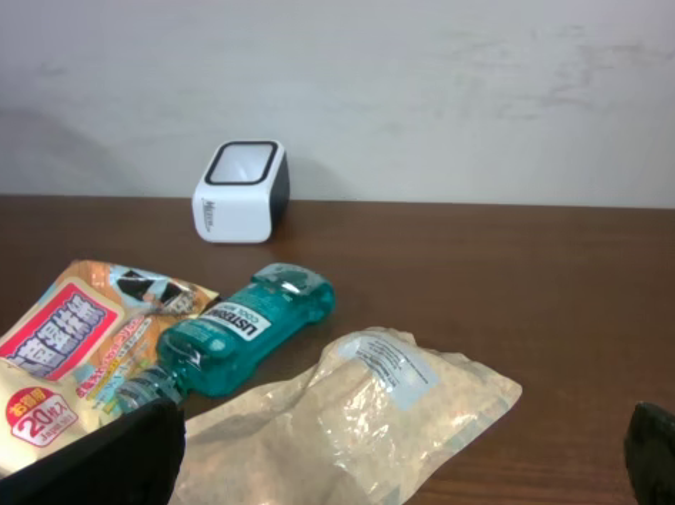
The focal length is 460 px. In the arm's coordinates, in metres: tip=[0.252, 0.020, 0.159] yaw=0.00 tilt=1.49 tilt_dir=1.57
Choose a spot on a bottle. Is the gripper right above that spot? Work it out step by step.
Bottle: at (211, 348)
Where the gripper would land: below the image
Gap right in the image ≈ -0.138 m
Gap up in the image ≈ 0.183 m
Image right, in the arm's axes = (cos(yaw), sin(yaw)) = (cos(0.00), sin(0.00)) = (1.000, 0.000)
Image up, in the arm's axes = (-sin(yaw), cos(yaw)) = (0.000, 1.000)
Move = gap right × image right + gap up × image up = -0.138 × (1.000, 0.000) + 0.183 × (0.000, 1.000) = (-0.138, 0.183) m
Goal = tip + move = (0.252, 0.020) + (-0.138, 0.183) = (0.114, 0.203) m
Length of the move = √((-0.138)² + 0.183²) = 0.229 m
Lined up (within 0.02 m)? 0.229 ≥ 0.02, so no
